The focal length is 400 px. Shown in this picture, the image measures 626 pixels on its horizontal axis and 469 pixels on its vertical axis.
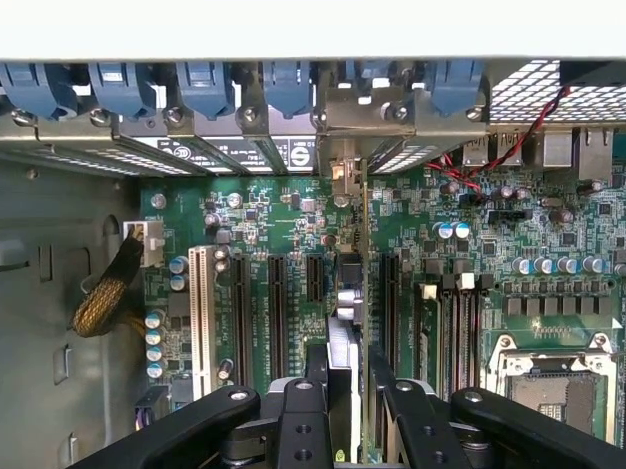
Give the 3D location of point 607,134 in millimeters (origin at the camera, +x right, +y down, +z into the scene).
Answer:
(141, -48, 186)

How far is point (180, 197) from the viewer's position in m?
0.216

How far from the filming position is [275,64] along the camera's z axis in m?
0.089

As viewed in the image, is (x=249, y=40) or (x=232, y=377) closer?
(x=249, y=40)

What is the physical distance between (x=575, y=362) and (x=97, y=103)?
0.262m

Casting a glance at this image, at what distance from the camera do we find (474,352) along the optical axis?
0.720ft

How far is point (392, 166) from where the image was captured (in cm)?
17.2

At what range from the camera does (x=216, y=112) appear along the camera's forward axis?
9.9 cm

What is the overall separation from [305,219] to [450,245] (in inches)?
3.23

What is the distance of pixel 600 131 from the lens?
0.612ft

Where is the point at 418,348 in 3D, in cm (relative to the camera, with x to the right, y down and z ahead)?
(6.0, 6.4, 22.1)

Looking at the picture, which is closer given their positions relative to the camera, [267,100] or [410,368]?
[267,100]

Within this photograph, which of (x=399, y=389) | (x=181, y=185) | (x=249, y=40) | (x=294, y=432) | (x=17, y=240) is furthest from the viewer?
(x=181, y=185)

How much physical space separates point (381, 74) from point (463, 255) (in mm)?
145

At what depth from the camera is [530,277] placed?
8.65 inches

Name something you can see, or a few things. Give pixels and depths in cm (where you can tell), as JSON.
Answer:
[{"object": "gpu", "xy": [364, 292]}, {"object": "motherboard", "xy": [496, 243], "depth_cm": 21.9}]

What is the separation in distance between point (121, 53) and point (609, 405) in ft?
0.947

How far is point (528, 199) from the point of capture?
0.715 feet
